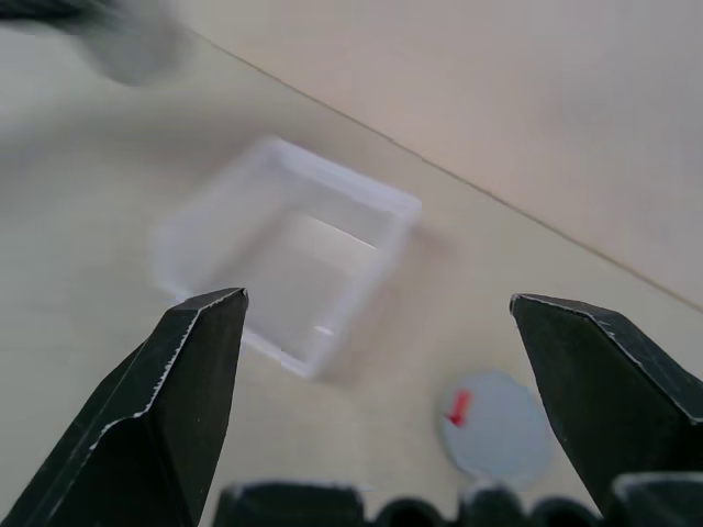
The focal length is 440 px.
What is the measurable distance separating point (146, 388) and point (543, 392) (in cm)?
7.6

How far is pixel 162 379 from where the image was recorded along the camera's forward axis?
0.062 meters

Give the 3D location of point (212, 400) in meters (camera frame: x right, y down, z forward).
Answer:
(-0.024, 0.025, 0.077)

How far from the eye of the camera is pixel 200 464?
0.237 feet

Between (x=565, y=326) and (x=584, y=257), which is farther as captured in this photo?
(x=584, y=257)

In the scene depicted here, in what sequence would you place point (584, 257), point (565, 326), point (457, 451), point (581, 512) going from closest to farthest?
point (581, 512) → point (565, 326) → point (457, 451) → point (584, 257)

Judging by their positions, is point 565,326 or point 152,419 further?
point 565,326

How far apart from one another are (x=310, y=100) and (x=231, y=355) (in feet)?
1.469

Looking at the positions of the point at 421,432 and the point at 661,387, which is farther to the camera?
the point at 421,432

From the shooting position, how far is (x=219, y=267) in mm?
315

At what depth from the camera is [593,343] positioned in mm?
73

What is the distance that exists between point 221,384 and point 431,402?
0.212m

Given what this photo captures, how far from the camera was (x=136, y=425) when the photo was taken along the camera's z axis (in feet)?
0.188

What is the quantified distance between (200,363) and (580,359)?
0.067 meters

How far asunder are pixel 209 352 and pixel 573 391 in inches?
2.63

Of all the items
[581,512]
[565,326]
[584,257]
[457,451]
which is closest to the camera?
[581,512]

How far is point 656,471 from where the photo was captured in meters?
0.061

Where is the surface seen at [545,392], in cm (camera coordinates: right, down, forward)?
(4.2, 2.7, 8.9)

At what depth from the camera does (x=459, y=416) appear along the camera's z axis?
26.2 centimetres

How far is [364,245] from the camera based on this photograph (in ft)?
1.143

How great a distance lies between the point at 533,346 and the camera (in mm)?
94

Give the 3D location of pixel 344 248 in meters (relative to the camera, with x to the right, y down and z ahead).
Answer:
(0.000, -0.011, 0.343)
